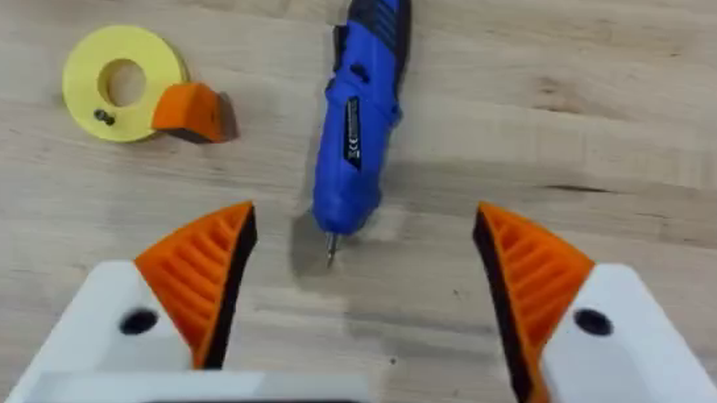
What's the depth of the spot at pixel x=92, y=29 in this frame? Answer in centimetres. Number only.

36.9

Depth estimate for the spot at pixel x=591, y=236, please. Answer in centimetres. Number only.

38.3

Tell me the distance from the viewpoint to the spot at pixel x=303, y=320. Answer in centimetres. Number only.

37.7

What's the distance to the spot at pixel x=27, y=353 from the camera position? Answer in centimetres. Number only.

37.2

What distance is the spot at pixel x=152, y=202 from the camera at? Answer in centimetres. Number only.

37.3

How much distance lies between the spot at pixel x=19, y=200 and the spot at pixel x=27, y=353, point to point? Answer in centimetres. Number only.

11.8

